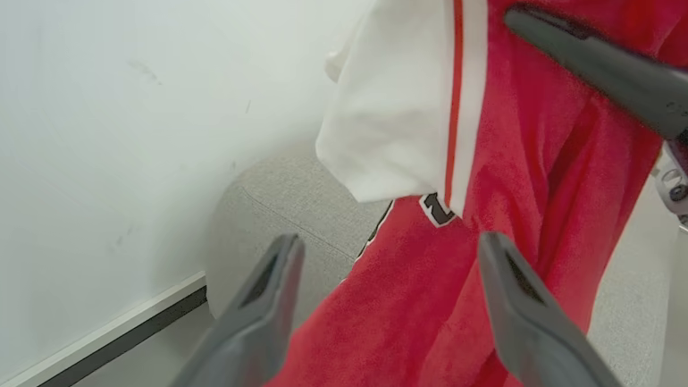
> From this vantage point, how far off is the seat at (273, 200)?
About 55.1 cm from the camera.
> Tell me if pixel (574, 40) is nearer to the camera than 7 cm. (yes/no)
No.
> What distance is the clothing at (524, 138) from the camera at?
18.1 cm, roughly.
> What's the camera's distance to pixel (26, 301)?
I'd estimate 55.8 cm.
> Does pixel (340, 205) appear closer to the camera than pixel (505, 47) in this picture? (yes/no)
No.
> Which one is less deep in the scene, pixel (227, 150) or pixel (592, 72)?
Pixel (592, 72) is closer to the camera.
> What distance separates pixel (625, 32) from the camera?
Roughly 16.0 cm from the viewpoint.
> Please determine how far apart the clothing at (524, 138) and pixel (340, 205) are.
Close to 36.1 cm.
